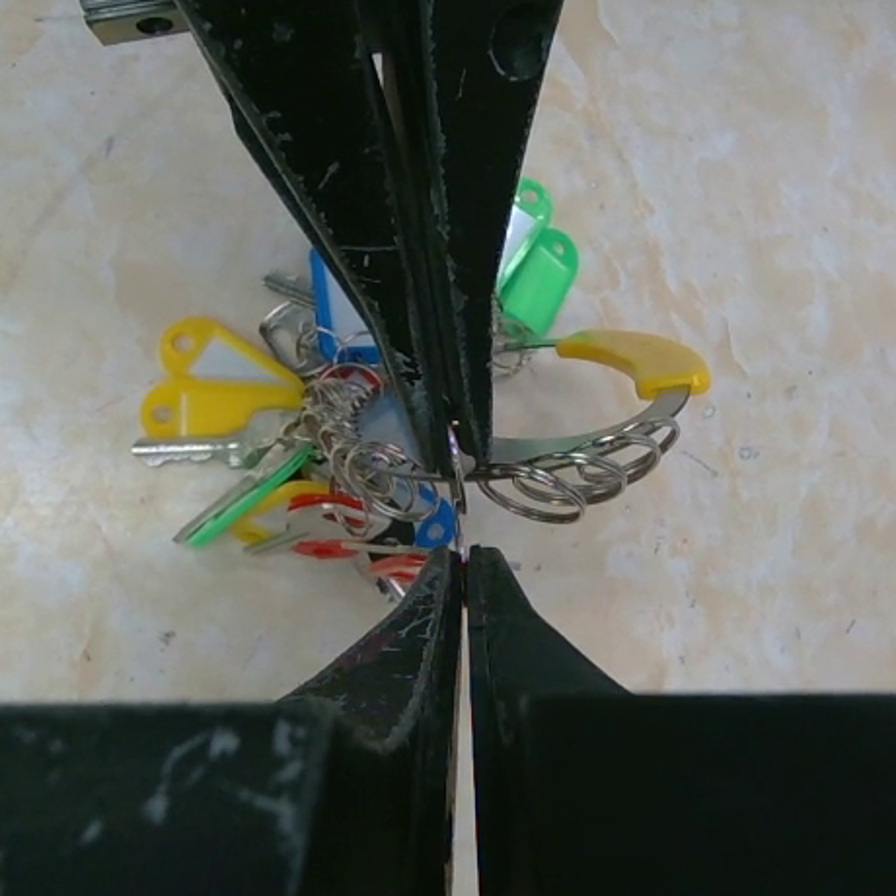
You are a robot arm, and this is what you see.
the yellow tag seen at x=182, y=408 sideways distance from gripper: 3.5 in to the left.
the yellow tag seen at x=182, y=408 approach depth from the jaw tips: 3.2 in.
